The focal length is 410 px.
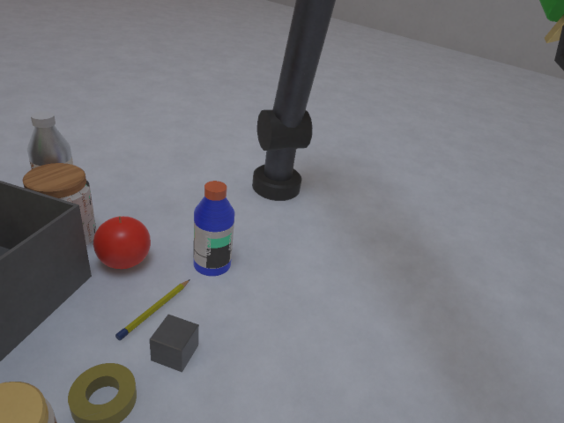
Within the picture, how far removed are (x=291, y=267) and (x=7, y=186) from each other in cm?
40.2

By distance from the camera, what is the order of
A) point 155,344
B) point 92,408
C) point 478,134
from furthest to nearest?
1. point 478,134
2. point 155,344
3. point 92,408

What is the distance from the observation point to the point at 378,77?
167.6 centimetres

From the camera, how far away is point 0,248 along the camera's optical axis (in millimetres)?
595

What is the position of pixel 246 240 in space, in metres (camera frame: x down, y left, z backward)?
(0.048, 0.060, -0.688)

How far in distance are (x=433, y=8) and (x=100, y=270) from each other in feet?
8.154

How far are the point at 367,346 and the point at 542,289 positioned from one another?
1.159 ft

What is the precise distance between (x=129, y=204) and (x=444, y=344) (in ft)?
1.815

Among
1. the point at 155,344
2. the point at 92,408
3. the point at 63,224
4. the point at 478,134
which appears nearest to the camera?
the point at 92,408

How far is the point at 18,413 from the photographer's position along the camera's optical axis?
32.0cm

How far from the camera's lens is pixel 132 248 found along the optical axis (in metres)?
0.561

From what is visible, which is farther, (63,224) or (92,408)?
(63,224)

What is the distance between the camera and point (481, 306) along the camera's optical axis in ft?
2.060

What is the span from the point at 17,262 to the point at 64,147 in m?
0.239

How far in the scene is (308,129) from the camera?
2.447 feet

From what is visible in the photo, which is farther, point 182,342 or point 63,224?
point 63,224

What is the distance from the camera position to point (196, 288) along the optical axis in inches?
22.93

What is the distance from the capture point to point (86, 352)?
47.7 centimetres

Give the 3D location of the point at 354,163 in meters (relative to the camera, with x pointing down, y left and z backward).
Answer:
(-0.115, -0.173, -0.983)

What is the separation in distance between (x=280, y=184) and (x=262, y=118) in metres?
0.127

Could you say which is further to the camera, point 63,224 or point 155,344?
point 63,224

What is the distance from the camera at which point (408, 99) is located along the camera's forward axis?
1.475m

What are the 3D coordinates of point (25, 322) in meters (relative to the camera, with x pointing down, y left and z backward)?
(0.127, 0.296, -0.475)
